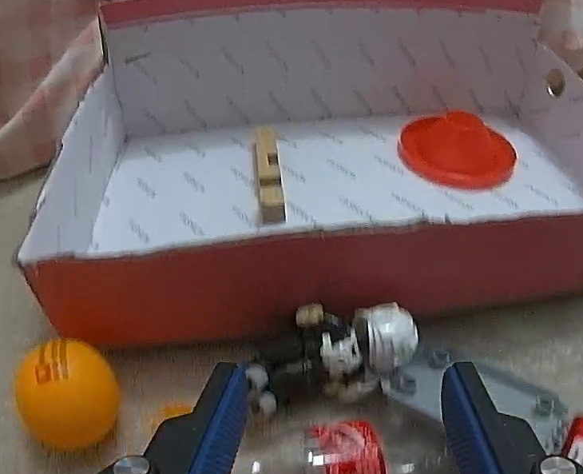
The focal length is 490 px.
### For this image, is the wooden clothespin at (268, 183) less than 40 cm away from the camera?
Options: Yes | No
Yes

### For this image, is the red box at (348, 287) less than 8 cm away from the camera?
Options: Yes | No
No

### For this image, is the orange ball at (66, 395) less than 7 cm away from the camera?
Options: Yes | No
No

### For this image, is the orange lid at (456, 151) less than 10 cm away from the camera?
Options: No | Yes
No

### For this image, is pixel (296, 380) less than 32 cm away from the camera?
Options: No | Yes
Yes

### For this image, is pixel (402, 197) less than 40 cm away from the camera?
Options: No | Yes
Yes

